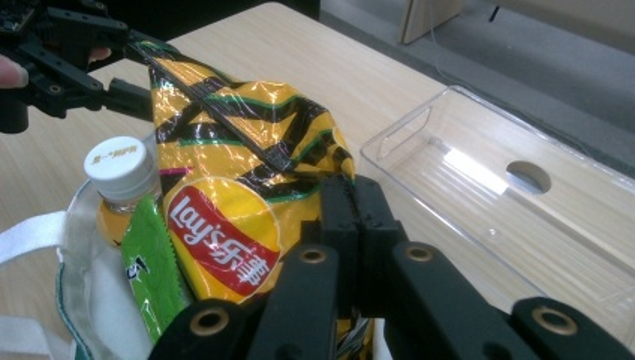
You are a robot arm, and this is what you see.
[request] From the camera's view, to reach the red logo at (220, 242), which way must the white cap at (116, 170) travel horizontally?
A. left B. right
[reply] B. right
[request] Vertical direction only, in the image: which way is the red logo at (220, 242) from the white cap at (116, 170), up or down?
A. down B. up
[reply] A. down
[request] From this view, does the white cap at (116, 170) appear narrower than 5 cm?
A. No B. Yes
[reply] B. Yes
